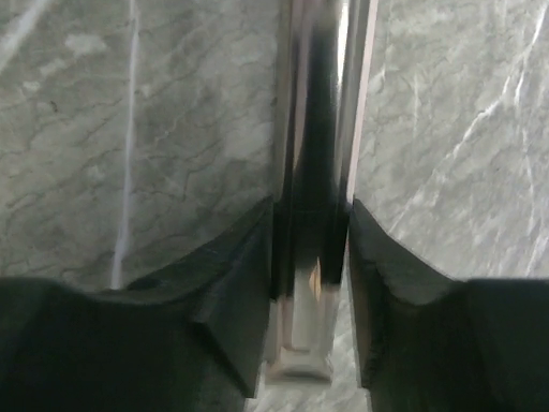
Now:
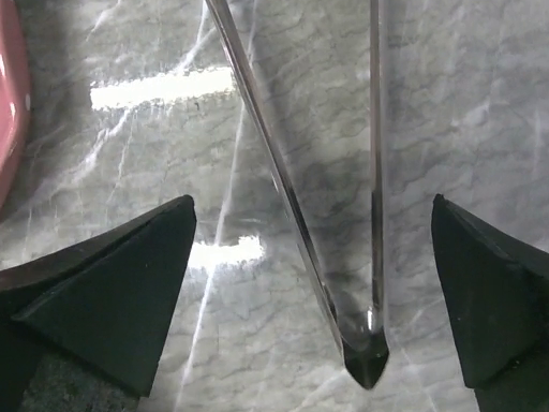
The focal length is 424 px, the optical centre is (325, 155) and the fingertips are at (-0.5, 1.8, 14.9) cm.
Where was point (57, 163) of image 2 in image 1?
out of view
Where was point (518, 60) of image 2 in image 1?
[403, 27]
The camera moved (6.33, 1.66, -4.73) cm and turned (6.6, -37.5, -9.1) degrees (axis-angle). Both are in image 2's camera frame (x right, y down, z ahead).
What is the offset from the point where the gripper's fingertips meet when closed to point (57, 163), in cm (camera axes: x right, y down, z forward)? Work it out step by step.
Match in image 1: out of view, so can't triangulate
Depth by eye ≈ 17.4 cm
Right of the camera = (x − centre x) × depth / focal length = (57 − 325) × 17.4 / 424 = -11.0 cm
Down from the camera = (y − centre y) × depth / focal length = (163 − 155) × 17.4 / 424 = 0.3 cm
From the fingertips = (right, down, depth) − fingertips = (-11.0, 0.3, 17.4) − (-0.5, 1.8, 14.9) = (-10.5, -1.5, 2.5) cm
Would the fingertips close on that exact spot? no
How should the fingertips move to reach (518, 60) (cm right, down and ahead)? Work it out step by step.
Match in image 1: (403, 27)
Lens distortion: small
Without the rotation = (403, 27) rotated by (-6.6, 37.5, 9.1) degrees = (812, 82)
Disparity in x = 812 − 518 = 294 px
Pixels from centre = 812 − 325 = 487 px
Depth = (focal length × move right − pixels from centre × move ahead) / disparity = (424 × 6.33 − 487 × (-4.73)) / 294 = (2683.92 − (-2303.51)) / 294 = 4987.43 / 294 = 17.0 cm
Right of the camera = (x − centre x) × depth / focal length = (518 − 325) × 17.0 / 424 = 7.7 cm
Down from the camera = (y − centre y) × depth / focal length = (60 − 155) × 17.0 / 424 = -3.8 cm
From the fingertips = (right, down, depth) − fingertips = (7.7, -3.8, 17.0) − (-0.5, 1.8, 14.9) = (8.2, -5.6, 2.1) cm
Would the fingertips close on that exact spot? no
